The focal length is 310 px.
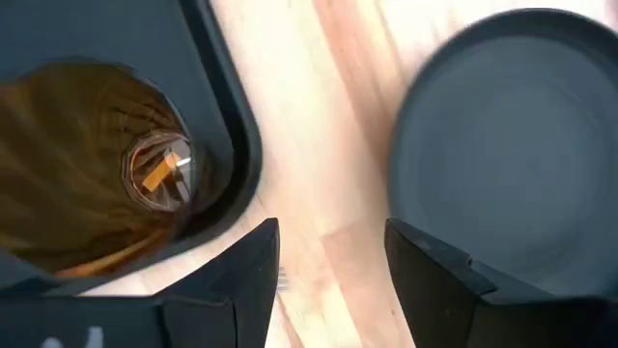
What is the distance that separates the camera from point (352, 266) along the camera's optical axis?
261 mm

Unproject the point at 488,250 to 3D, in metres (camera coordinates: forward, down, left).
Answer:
(0.276, 0.067, -0.162)

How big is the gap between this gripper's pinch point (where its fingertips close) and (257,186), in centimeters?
13.4

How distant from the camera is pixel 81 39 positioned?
225 mm

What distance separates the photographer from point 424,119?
247 mm

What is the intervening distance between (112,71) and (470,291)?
26.1 centimetres

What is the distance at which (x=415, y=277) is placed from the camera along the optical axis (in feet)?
0.270

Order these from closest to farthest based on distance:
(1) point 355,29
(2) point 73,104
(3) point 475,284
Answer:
1. (3) point 475,284
2. (2) point 73,104
3. (1) point 355,29

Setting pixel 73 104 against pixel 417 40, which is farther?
pixel 417 40

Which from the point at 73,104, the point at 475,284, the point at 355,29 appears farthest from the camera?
the point at 355,29

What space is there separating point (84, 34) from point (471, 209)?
0.339m

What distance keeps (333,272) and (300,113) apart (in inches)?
5.24

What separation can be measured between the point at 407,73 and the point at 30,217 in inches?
12.15

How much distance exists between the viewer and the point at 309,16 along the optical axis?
0.252 meters

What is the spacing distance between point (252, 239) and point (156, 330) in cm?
4.9

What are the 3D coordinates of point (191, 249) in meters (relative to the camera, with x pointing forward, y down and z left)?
(0.238, 0.057, 0.088)

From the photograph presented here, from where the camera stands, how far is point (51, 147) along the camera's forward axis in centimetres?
22.0

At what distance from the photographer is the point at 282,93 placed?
25.0 cm

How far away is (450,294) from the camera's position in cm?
6.7

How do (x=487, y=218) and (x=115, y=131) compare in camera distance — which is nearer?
(x=115, y=131)

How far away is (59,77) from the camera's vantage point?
0.221 meters

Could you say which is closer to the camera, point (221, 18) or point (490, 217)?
point (221, 18)

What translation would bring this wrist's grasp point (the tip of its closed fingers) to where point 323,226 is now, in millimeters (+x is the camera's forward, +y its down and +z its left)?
(148, 23, -3)

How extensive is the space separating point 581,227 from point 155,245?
0.373 m

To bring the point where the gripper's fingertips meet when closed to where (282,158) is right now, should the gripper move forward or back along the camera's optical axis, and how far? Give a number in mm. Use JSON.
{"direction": "forward", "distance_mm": 142}

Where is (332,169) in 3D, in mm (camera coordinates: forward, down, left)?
(257, -5, -22)

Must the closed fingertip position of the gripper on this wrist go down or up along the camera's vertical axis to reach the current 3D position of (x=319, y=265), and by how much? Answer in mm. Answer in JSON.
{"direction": "down", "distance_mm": 55}
